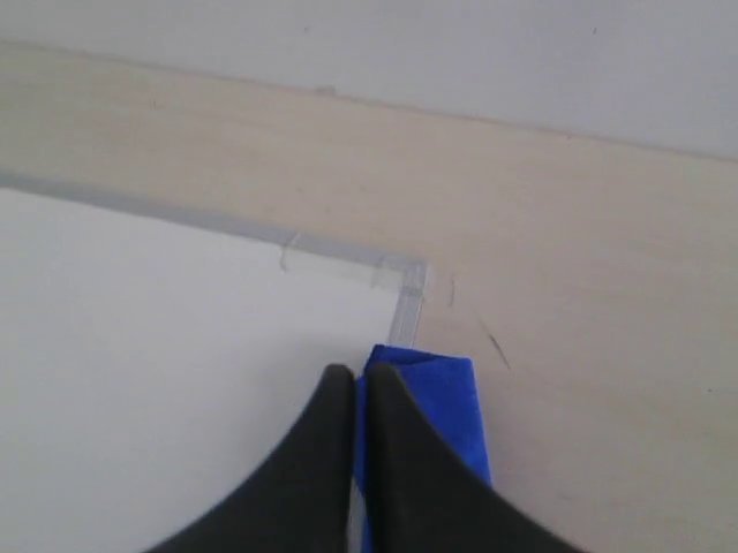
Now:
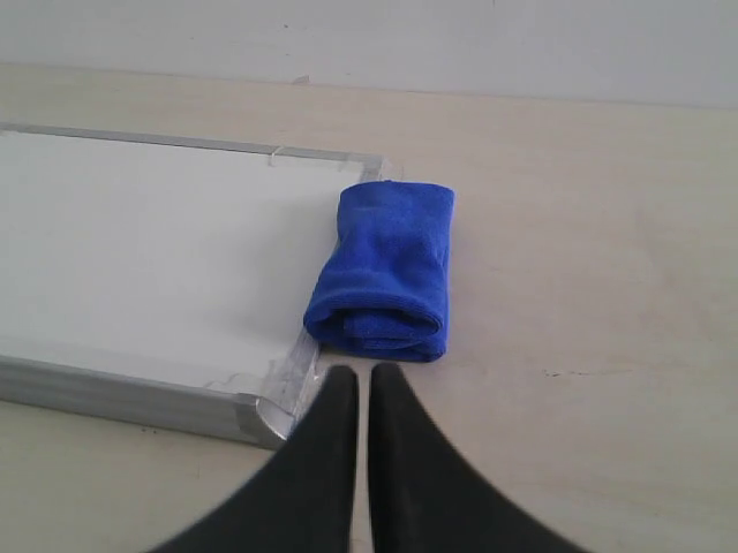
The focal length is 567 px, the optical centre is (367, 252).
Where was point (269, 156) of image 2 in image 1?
[283, 249]
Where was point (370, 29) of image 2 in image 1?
[419, 44]
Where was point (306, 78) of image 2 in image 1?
[331, 89]
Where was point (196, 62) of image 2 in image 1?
[190, 55]
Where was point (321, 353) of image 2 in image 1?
out of view
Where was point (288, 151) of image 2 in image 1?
[308, 241]
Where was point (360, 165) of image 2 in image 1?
[398, 278]
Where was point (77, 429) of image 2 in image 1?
out of view
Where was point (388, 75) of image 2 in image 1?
[437, 97]
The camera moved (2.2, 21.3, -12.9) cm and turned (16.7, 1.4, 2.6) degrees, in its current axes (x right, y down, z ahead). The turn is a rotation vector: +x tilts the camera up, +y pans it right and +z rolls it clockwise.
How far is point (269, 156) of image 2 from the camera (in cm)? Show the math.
Match in image 1: (283, 249)
Lens distortion: small
Corrected for the turn = (283, 249) rotated by (-16.7, -1.4, -2.6) degrees = (269, 424)
Shift in y = 424 - 156 = 268 px
Pixels from centre = 424 - 252 = 172 px
Depth = (focal length * move down - pixels from centre * move ahead) / shift = (567 * 21.3 - 172 * (-12.9)) / 268 = (12077.1 - (-2218.8)) / 268 = 14295.9 / 268 = 53.3 cm
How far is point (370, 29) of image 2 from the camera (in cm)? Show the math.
Match in image 1: (419, 44)
Lens distortion: small
Corrected for the turn = (419, 44) rotated by (-16.7, -1.4, -2.6) degrees = (397, 216)
Shift in y = 216 - 29 = 187 px
Pixels from centre = 216 - 252 = -36 px
Depth = (focal length * move down - pixels from centre * move ahead) / shift = (567 * 21.3 - (-36) * (-12.9)) / 187 = (12077.1 - 464.4) / 187 = 11612.7 / 187 = 62.1 cm
